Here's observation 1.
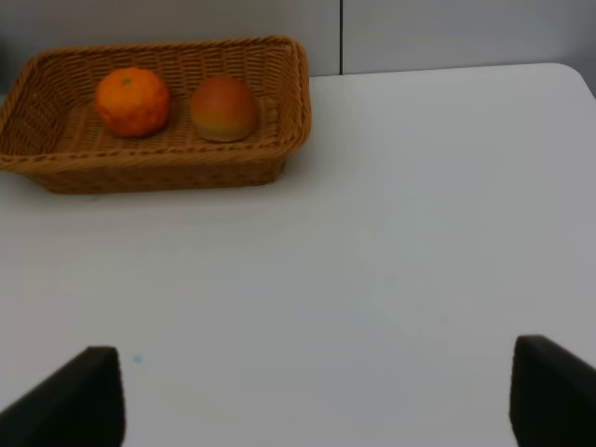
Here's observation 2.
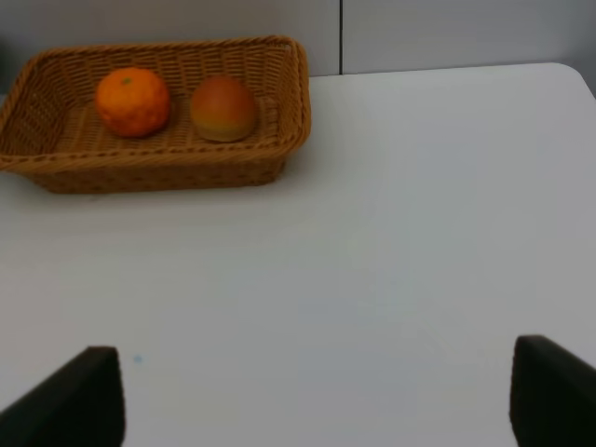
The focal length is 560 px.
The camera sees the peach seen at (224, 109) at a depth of 54.4 centimeters.
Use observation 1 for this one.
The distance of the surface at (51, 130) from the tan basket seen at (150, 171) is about 15.1 centimeters.
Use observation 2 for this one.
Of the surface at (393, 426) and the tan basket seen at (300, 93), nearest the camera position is the surface at (393, 426).
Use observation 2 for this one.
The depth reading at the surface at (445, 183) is 53.8 centimeters.
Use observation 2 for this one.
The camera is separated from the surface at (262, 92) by 63.3 centimeters.
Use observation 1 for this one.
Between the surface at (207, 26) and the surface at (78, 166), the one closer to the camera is the surface at (78, 166).
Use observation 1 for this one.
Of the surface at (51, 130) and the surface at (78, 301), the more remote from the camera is the surface at (51, 130).
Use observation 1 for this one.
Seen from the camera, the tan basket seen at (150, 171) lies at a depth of 51.6 centimeters.
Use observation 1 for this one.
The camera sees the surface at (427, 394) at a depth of 39.5 centimeters.
